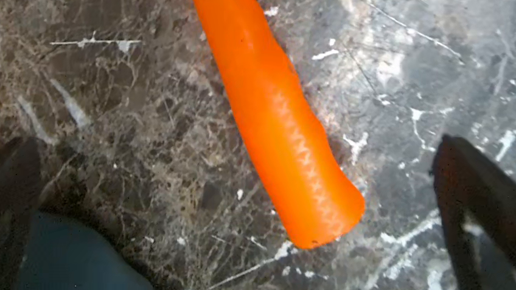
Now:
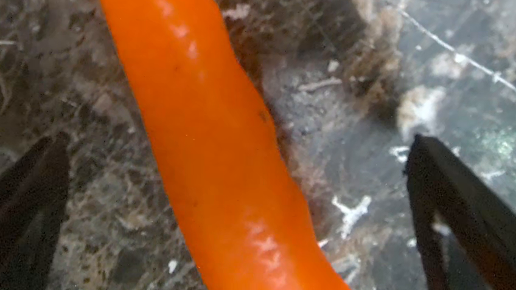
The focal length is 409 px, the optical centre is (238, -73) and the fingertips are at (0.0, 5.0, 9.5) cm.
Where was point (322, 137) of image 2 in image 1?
[330, 90]
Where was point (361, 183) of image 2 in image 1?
[359, 122]
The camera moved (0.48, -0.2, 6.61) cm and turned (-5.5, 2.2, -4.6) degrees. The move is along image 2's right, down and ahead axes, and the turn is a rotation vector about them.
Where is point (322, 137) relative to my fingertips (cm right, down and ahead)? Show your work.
In image 1: (330, 90)
Lens distortion: small
Without the rotation = (330, 90) rotated by (5.5, -2.2, 4.6) degrees = (300, 51)
Shift in y = 51 - 137 = -86 px
Pixels from centre = 51 - (-73) = 124 px
Depth = (focal length × move down - pixels from centre × move ahead) / shift = (409 × (-0.2) - 124 × 6.61) / (-86) = (-81.8 - 819.64) / (-86) = -901.44 / (-86) = 10.5 cm
Right of the camera ≈ 2.2 cm
Down from the camera ≈ 5.1 cm
From the fingertips = (right, down, depth) - fingertips = (2.2, 5.1, 10.5) - (0.0, 5.0, 9.5) = (2.2, 0.1, 1.0) cm
Would closing now pinch that exact spot? maybe
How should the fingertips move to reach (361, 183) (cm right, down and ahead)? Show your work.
In image 1: (359, 122)
Lens distortion: small
Without the rotation = (359, 122) rotated by (5.5, -2.2, 4.6) degrees = (324, 82)
Shift in y = 82 - 183 = -101 px
Pixels from centre = 82 - (-73) = 155 px
Depth = (focal length × move down - pixels from centre × move ahead) / shift = (409 × (-0.2) - 155 × 6.61) / (-101) = (-81.8 - 1024.55) / (-101) = -1106.35 / (-101) = 11.0 cm
Right of the camera ≈ 3.3 cm
Down from the camera ≈ 6.5 cm
From the fingertips = (right, down, depth) - fingertips = (3.3, 6.5, 11.0) - (0.0, 5.0, 9.5) = (3.3, 1.5, 1.5) cm
Would closing now pinch that exact spot? no
